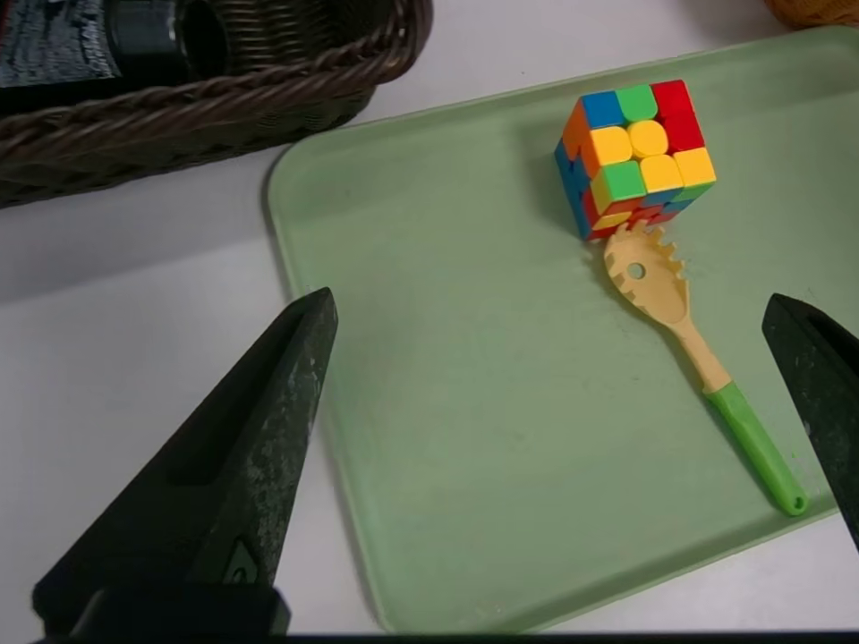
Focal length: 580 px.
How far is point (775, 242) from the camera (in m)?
0.33
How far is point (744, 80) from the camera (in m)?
0.35
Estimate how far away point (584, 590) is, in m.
0.28
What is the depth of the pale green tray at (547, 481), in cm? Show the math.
Actual span: about 27.4 cm
Opposite edges: (586, 77), (721, 557)
Apparent span = sqrt((721 - 586)^2 + (557 - 77)^2) = 499 px
Depth = focal length * actual span / apparent span = 580 * 27.4 / 499 = 31.8 cm
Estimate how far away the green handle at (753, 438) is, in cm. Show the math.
Actual span: about 7.7 cm
Opposite edges: (721, 389), (801, 513)
Apparent span = sqrt((801 - 721)^2 + (513 - 389)^2) = 148 px
Depth = focal length * actual span / apparent span = 580 * 7.7 / 148 = 30.2 cm
